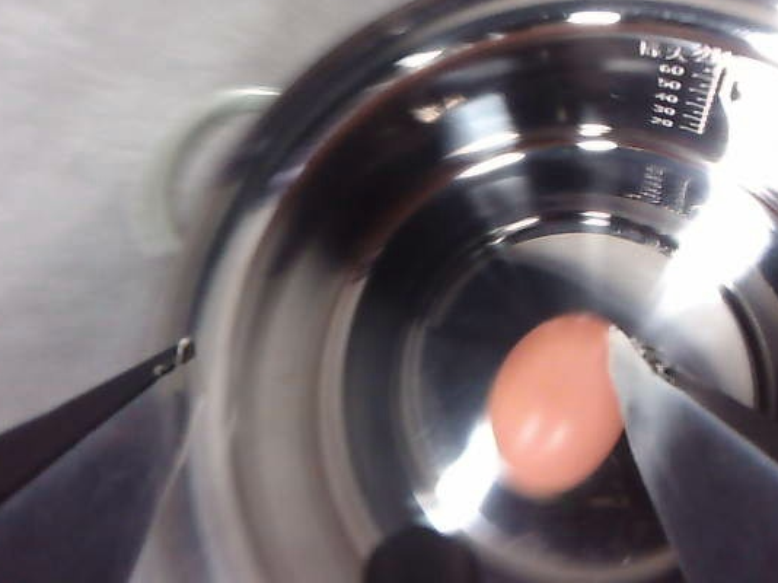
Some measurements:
1. Would you say the egg near 558,404 is left or right of the gripper?
Right.
2. How big is the sideways gap from the hand to the steamer near 369,319, and which way (meters)?
0.015 m left.
3. What forward distance along the gripper's axis separates the fingertips from the egg near 558,404 (meters)?
0.053 m.
4. Looking down the gripper's axis, how far ahead of the tips is the steamer near 369,319 (meters)?
0.105 m.
